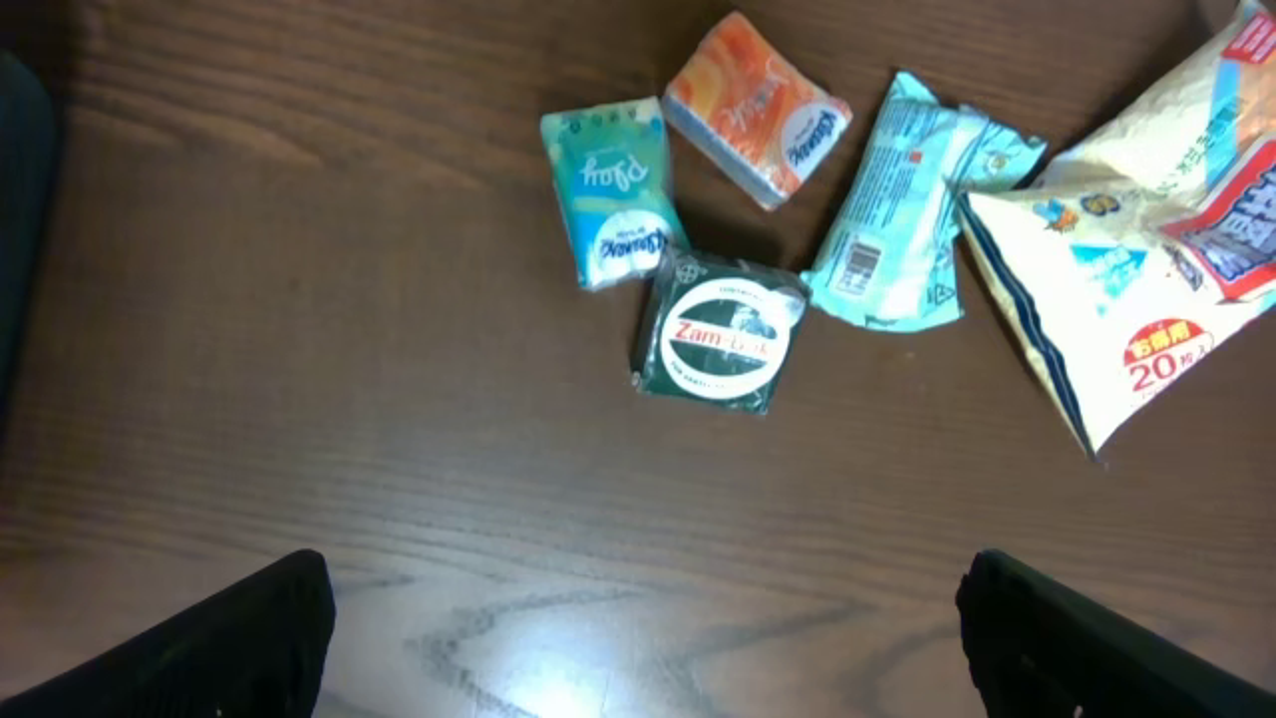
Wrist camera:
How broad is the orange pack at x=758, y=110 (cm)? 7.3 cm, roughly.
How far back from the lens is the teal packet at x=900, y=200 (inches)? I'd estimate 11.5 in.
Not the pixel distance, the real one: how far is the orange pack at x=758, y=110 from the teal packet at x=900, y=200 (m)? Close to 0.076 m.
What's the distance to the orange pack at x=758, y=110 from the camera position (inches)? It's roughly 11.2 in from the lens.
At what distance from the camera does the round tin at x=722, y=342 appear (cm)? Maybe 27.7 cm.
